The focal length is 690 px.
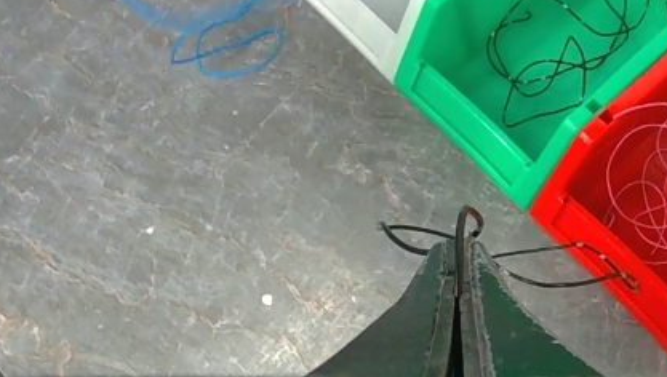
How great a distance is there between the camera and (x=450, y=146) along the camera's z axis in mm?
446

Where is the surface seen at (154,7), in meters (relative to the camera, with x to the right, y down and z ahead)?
(-0.132, -0.138, 0.556)

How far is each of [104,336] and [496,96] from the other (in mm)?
293

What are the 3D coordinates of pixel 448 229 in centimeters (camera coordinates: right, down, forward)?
(7.3, 2.5, 42.8)

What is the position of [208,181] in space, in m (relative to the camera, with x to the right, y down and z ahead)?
(-0.081, -0.005, 0.489)

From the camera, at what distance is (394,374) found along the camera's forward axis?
79 mm

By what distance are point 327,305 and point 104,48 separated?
0.27 m

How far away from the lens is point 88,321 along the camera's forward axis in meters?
0.48

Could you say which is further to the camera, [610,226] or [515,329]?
[610,226]

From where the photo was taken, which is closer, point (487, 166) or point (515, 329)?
point (515, 329)

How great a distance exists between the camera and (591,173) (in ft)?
1.22

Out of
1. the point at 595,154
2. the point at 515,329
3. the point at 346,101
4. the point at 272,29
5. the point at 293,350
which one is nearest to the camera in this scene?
the point at 515,329

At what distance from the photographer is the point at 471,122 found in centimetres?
39.9

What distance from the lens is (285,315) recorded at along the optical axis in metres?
0.44

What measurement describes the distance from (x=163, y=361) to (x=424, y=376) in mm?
401

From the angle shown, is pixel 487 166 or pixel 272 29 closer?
pixel 487 166

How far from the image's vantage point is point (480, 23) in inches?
16.87

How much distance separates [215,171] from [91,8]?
0.18 m

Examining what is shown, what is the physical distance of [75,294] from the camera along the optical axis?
1.598 feet

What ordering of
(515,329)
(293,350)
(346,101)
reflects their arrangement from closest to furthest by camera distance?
(515,329) → (293,350) → (346,101)

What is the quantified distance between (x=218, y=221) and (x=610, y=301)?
25.5cm

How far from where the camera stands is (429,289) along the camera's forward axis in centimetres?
11.2

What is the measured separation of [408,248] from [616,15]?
209 millimetres
